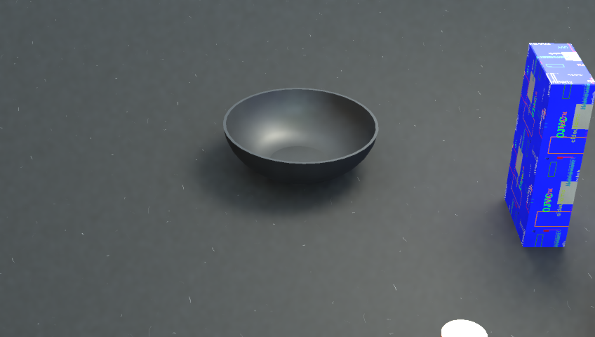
The distance between the lens and the box at (549, 143) is 92.2 cm.
Straight-line distance, pixel (240, 152) to pixel (527, 94): 28.9 cm.
The box at (549, 143) lies at a distance from the bowl at (300, 134) of about 31.3 cm.
The z-distance from the camera to pixel (553, 74) is 90.6 cm.
The z-distance from the camera to the bowl at (300, 134) is 114.0 cm.
In this image, the depth of pixel (513, 214) is roughly 101.9 cm.
